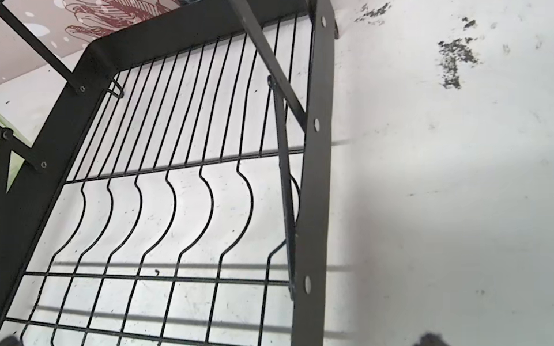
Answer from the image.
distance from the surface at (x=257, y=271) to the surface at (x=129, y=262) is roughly 0.112 metres
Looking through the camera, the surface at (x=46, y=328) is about 0.318 metres away.
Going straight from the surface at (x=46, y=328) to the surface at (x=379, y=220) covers 0.283 metres.
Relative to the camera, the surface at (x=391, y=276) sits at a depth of 0.243 metres.
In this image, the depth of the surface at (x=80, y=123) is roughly 0.390 metres.
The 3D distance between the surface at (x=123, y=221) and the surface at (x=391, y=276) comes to 0.220 metres.
